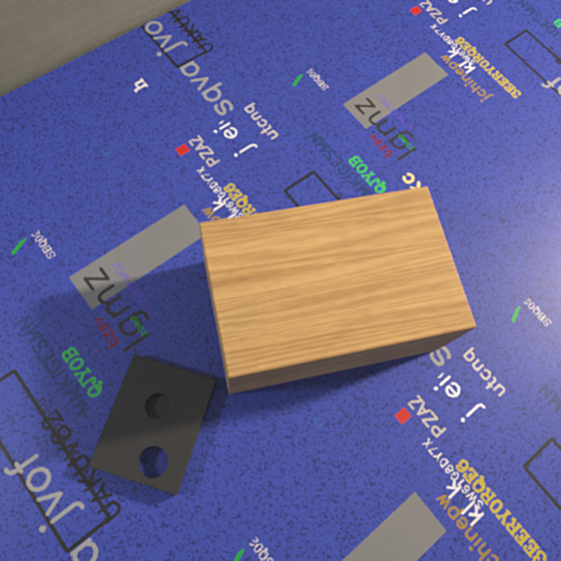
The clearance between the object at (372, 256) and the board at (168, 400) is 8 millimeters.
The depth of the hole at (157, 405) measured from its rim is 7 millimeters.
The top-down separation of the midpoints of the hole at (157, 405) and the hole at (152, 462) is 43 millimeters.
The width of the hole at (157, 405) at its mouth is 21 millimeters.
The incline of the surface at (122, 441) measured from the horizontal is 0 deg.
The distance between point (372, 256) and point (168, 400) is 205 millimeters.
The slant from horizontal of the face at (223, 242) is 0 deg.
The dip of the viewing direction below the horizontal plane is 70 deg.
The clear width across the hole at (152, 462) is 24 millimeters.
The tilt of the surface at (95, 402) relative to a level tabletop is 0 deg.
